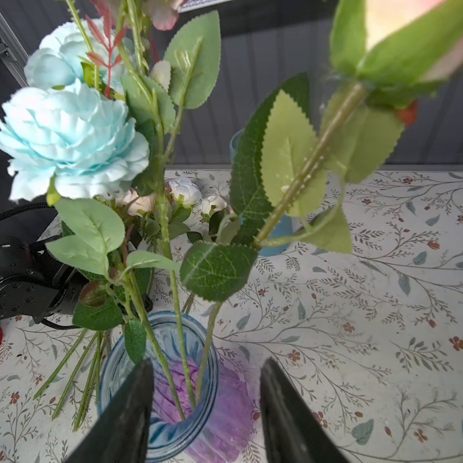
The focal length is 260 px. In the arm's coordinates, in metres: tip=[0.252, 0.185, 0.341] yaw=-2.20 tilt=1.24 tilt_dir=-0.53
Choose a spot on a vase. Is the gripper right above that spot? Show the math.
Vase: at (218, 433)
Going straight down, the gripper lands at: (272, 455)
Error right in the image ≈ -0.043 m
Error up in the image ≈ 0.010 m
Image right, in the arm's axes = (cos(yaw), sin(yaw)) = (cos(-2.20), sin(-2.20)) = (-0.589, -0.808)
Image up, in the arm's axes = (-sin(yaw), cos(yaw)) = (0.808, -0.589)
Move = error right × image right + error up × image up = -0.043 × (-0.589, -0.808) + 0.010 × (0.808, -0.589) = (0.033, 0.029) m
New position = tip + move = (0.252, 0.185) + (0.033, 0.029) = (0.285, 0.214) m
Distance to move = √(0.033² + 0.029²) = 0.044 m
Lined up (within 0.02 m)? 0.044 ≥ 0.02, so no
